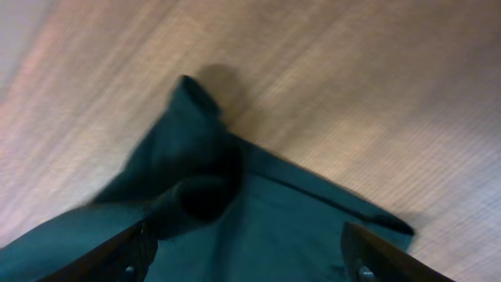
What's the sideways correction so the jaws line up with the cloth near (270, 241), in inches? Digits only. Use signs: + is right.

+0.7

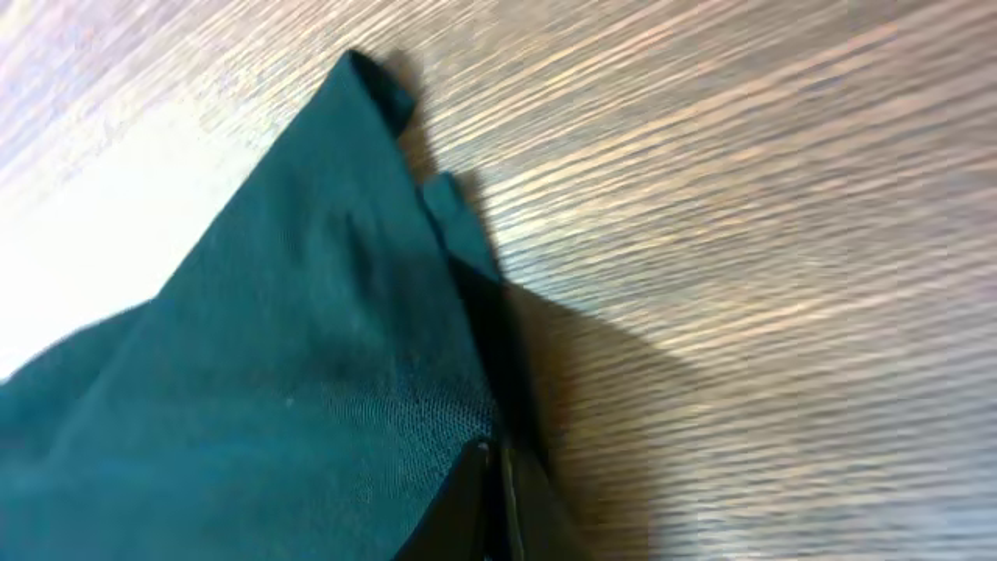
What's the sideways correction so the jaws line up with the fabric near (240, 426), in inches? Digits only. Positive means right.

-3.6

